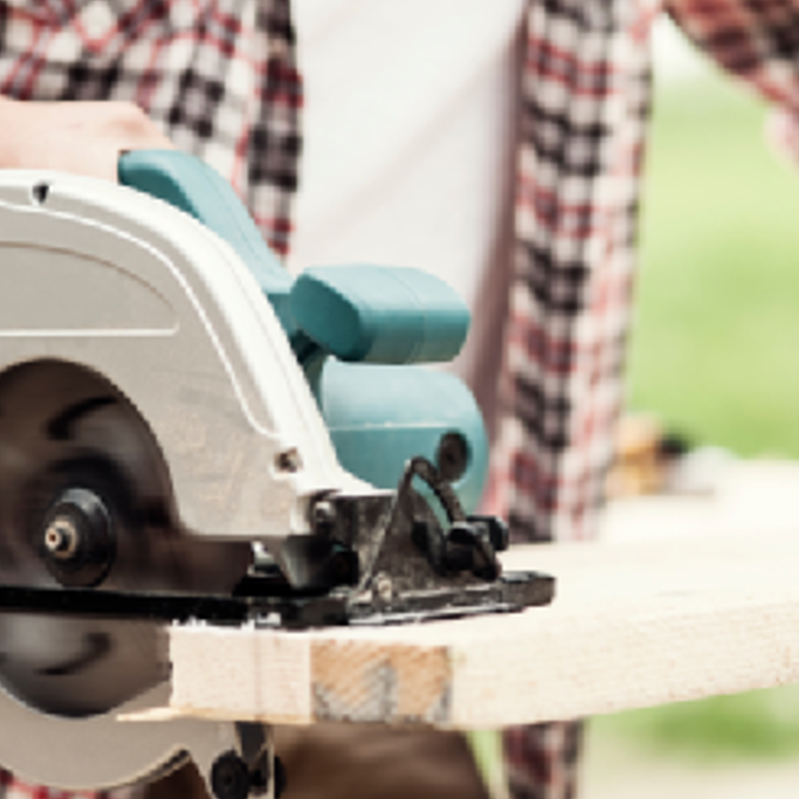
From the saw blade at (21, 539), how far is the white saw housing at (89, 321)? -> In the real scene, the saw blade at (21, 539) and the white saw housing at (89, 321) are separated by 10.3 cm, point to point.
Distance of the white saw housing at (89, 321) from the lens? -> Along the camera's viewing axis, the white saw housing at (89, 321) is 112.9 cm out.
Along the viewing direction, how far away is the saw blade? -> The distance from the camera to the saw blade is 118.1 cm.
